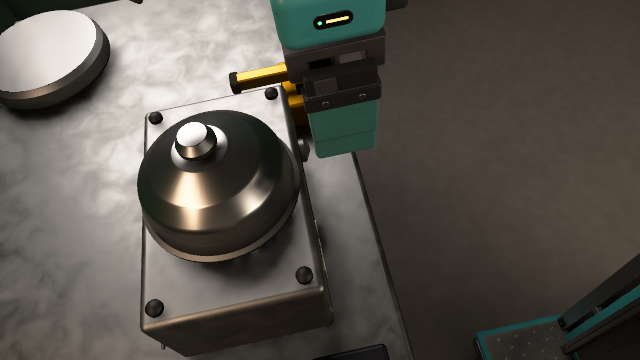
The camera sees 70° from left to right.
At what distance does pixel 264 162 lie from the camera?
635mm

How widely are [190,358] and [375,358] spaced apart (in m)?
0.312

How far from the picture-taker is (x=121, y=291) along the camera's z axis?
84.2 cm

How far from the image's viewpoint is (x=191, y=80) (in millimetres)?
1116

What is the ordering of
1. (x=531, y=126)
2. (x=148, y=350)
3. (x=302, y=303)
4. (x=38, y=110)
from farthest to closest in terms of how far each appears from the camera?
(x=531, y=126) → (x=38, y=110) → (x=148, y=350) → (x=302, y=303)

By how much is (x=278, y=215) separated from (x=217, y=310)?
0.153 meters

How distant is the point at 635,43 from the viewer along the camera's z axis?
217.7 cm

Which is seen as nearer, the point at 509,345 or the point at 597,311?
the point at 597,311

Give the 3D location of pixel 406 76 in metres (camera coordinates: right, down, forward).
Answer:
(0.419, -0.501, 2.210)

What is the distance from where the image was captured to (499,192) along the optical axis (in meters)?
1.831

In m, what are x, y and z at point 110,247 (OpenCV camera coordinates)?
(-0.410, 0.132, 0.893)

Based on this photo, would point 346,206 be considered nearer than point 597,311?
Yes

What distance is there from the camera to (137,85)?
1125 mm

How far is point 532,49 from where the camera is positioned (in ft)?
7.289

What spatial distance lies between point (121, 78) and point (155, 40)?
0.478 ft

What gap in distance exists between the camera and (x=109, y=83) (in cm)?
113.9

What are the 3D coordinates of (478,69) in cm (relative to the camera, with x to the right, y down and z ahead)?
(76.0, -53.0, 218.8)

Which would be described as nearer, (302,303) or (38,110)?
(302,303)

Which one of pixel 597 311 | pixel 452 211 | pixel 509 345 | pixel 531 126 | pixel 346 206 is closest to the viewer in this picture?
pixel 346 206

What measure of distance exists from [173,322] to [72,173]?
0.557m

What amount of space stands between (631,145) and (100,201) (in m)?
1.987

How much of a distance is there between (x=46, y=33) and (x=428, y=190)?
1406 mm

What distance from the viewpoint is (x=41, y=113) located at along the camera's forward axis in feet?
3.630
